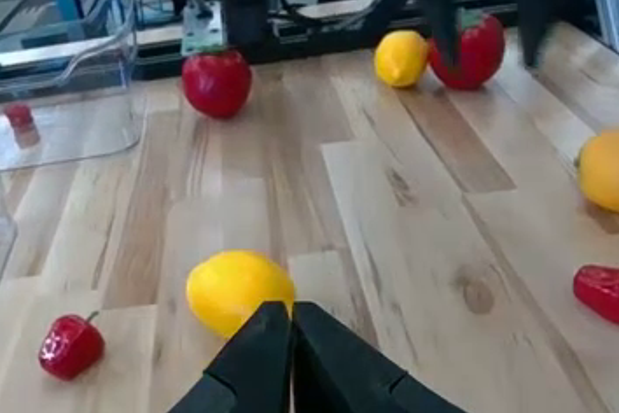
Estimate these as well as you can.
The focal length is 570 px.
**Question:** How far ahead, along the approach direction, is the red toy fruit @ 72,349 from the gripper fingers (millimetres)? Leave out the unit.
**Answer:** 180

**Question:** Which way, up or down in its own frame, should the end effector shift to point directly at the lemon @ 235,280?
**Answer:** down

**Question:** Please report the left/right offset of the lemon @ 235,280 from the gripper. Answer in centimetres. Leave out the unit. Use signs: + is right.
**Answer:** -1.4

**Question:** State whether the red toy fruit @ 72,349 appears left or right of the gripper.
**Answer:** left

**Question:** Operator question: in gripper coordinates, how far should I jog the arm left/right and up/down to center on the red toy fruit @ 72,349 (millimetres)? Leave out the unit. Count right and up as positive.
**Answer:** (-106, -115)

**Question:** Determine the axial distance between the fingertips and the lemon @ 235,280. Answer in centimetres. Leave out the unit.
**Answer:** 19.0

